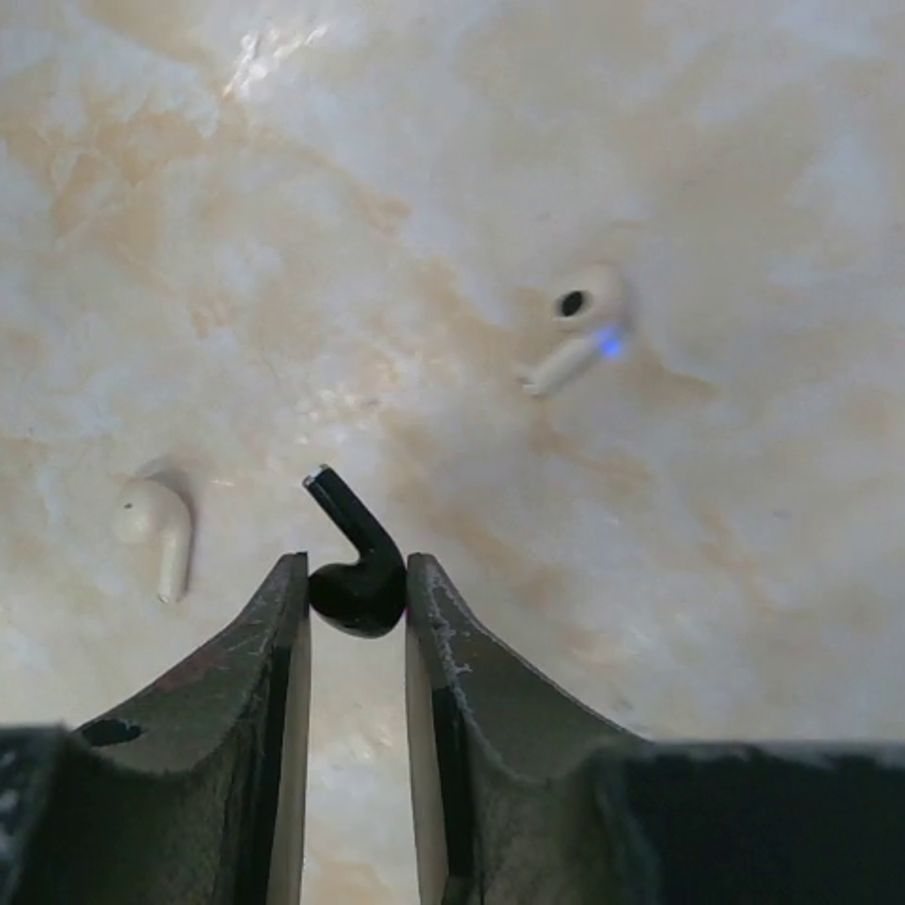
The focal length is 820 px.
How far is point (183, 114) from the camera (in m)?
0.193
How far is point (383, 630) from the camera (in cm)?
15.1
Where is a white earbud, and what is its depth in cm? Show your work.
Position in the image: (153, 513)
Opposite edges: (127, 484), (187, 574)
Size in the image = sqrt((187 - 127)**2 + (574 - 484)**2) = 108 px
True size ~ 2.7 cm
Depth = focal length * true size / size in the image = 820 * 2.7 / 108 = 20.5 cm
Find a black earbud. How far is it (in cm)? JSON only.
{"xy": [353, 589], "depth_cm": 14.6}
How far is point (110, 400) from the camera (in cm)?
20.6
